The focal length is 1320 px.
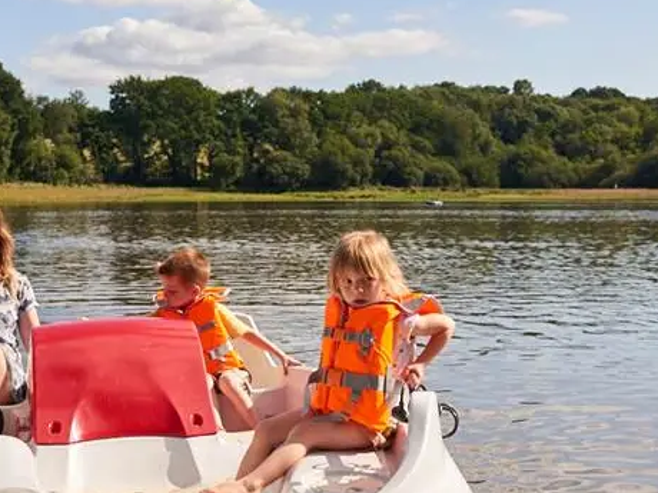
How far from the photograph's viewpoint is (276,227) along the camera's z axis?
48530 mm

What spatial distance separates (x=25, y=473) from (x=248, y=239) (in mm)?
34194

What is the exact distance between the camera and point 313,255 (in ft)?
102

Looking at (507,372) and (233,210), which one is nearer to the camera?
(507,372)

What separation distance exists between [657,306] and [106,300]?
8088mm

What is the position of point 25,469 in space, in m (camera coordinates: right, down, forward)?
(-1.23, 0.90, 5.32)

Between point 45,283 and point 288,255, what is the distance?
8607 mm

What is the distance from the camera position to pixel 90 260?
1162 inches

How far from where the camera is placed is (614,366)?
1308 centimetres

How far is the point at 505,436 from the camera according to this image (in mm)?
9764

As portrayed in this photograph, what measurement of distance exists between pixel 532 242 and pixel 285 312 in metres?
21.0

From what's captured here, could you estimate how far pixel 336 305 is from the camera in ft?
18.6

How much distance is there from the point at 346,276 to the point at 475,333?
10366 millimetres

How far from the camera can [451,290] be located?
21.7 meters

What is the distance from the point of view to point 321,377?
570 centimetres

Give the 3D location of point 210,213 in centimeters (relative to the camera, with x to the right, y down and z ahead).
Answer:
(-618, -171, 6966)

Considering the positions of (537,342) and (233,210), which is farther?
(233,210)

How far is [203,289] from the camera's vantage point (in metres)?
8.05

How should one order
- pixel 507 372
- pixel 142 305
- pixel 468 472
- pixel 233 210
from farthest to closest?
pixel 233 210, pixel 142 305, pixel 507 372, pixel 468 472

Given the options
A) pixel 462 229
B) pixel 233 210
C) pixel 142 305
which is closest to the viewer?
pixel 142 305

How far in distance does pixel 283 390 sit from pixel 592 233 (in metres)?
38.0

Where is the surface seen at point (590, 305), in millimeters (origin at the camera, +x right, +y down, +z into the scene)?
(3775, 847, 18999)

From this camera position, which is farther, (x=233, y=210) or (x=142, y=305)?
(x=233, y=210)
